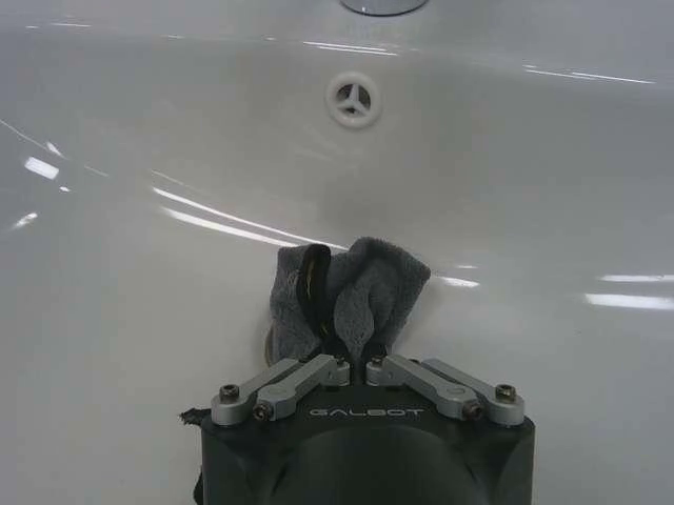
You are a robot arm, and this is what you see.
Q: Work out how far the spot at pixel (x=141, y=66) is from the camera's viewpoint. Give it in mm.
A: 220 mm, roughly.
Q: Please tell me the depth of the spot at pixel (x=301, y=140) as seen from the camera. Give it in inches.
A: About 8.4 in from the camera.
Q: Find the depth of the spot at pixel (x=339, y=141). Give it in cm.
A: The depth is 20.8 cm.
